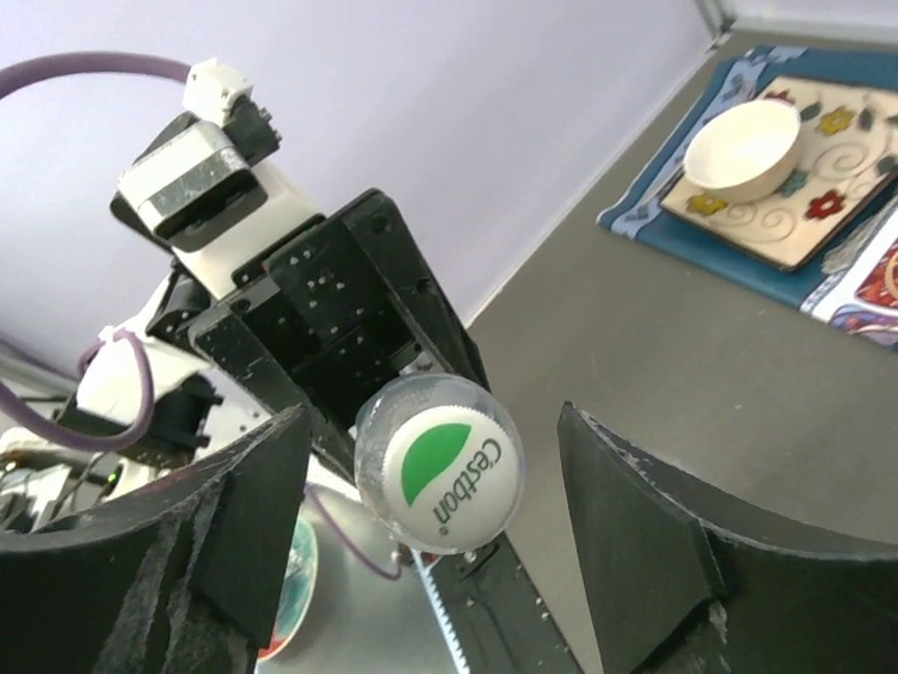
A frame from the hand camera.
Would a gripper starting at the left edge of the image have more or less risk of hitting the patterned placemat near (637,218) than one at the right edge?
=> less
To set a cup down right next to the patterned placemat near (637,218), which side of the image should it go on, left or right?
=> right
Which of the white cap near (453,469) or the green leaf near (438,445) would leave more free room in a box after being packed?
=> the green leaf
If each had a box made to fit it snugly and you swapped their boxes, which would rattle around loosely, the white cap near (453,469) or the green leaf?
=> the green leaf
